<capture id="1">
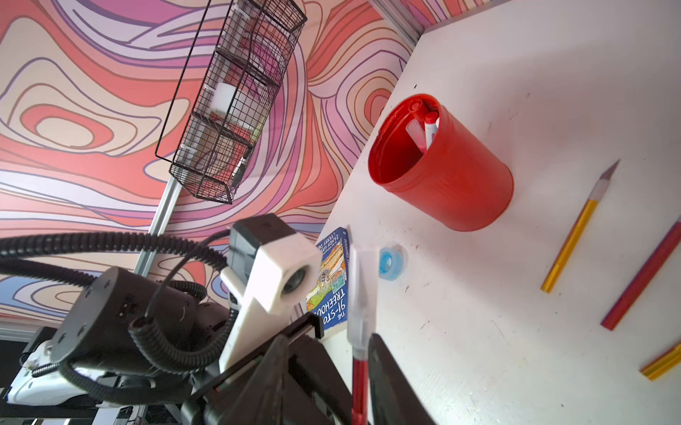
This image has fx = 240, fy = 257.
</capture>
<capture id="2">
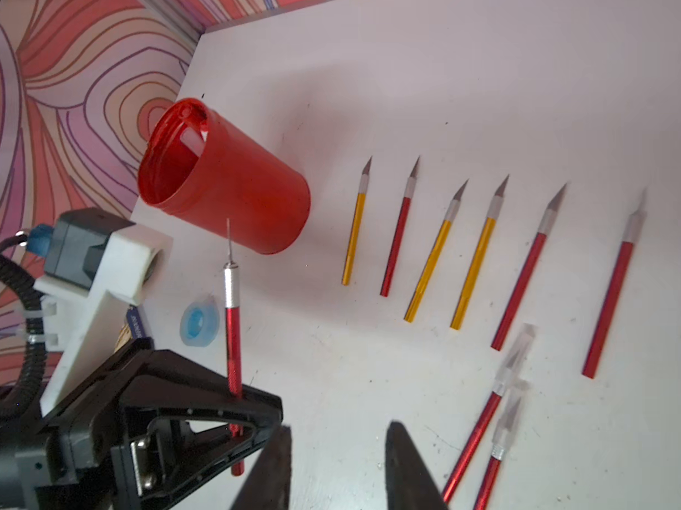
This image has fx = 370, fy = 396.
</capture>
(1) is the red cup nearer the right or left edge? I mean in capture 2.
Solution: Left
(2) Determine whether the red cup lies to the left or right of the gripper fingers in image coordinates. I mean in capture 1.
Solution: Right
